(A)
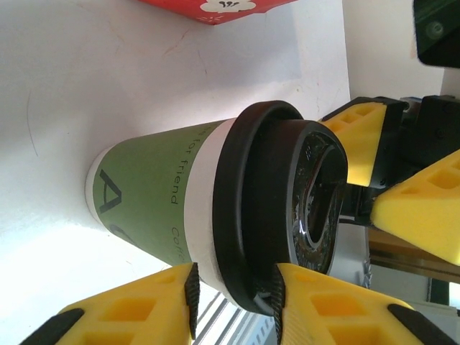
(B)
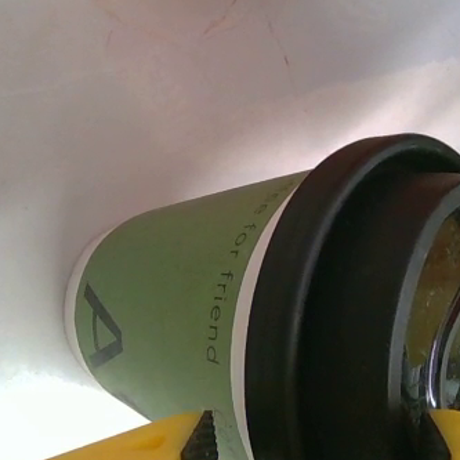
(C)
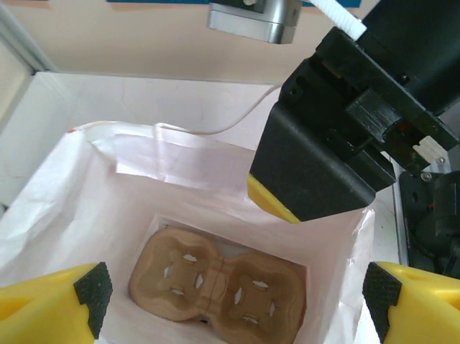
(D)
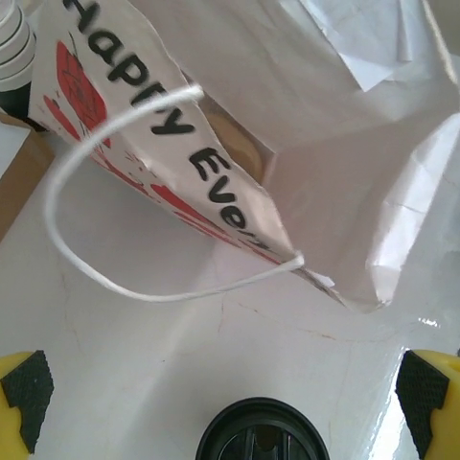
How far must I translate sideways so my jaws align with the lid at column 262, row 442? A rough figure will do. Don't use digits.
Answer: three centimetres right
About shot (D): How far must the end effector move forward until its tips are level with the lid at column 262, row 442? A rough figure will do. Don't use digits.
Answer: nine centimetres
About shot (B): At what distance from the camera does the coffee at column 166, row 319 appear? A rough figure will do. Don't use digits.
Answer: twelve centimetres
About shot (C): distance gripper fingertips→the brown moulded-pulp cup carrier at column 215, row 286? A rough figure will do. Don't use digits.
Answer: twenty-nine centimetres
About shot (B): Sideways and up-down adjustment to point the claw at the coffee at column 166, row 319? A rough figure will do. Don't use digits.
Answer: three centimetres left, one centimetre up
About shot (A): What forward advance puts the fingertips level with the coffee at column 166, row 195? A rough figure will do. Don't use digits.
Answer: two centimetres
